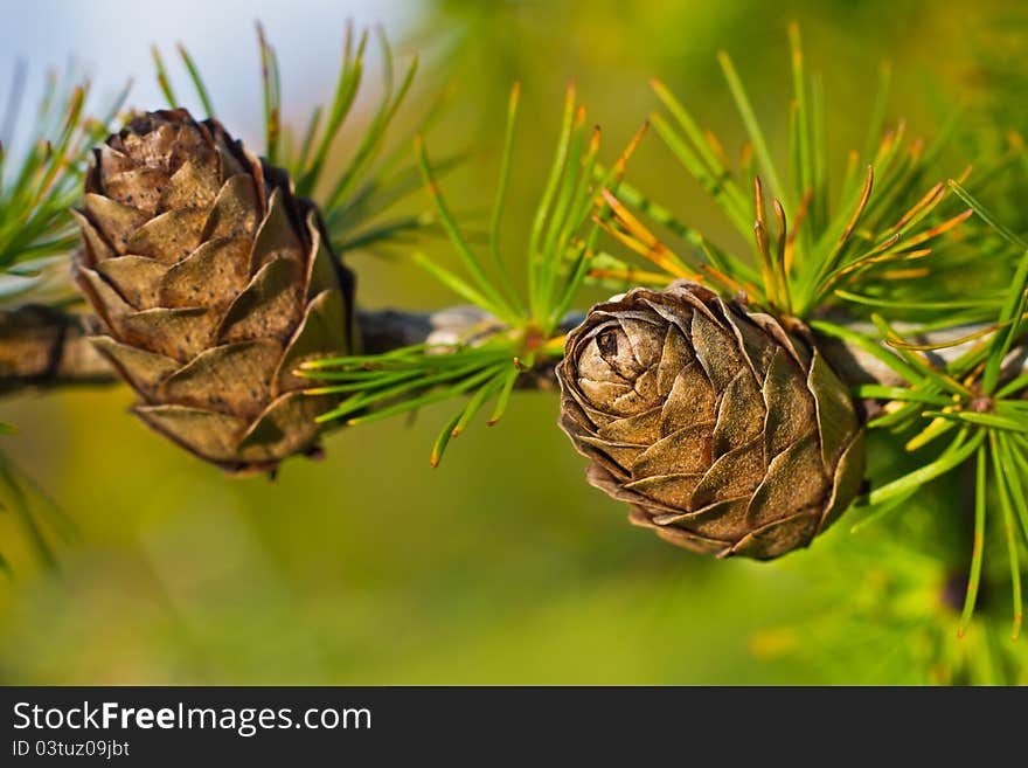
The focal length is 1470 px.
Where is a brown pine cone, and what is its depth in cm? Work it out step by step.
Position in the image: (212, 289)
Edge pixels: (141, 117), (278, 461)
Size in pixels = √((278 − 141)² + (461 − 117)²) = 370 px
Actual size ≈ 3.0 cm
Depth = focal length × actual size / size in pixels = 1470 × 3.0 / 370 = 11.9 cm
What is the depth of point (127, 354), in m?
0.120
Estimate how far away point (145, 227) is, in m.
0.115
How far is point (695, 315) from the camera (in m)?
0.108
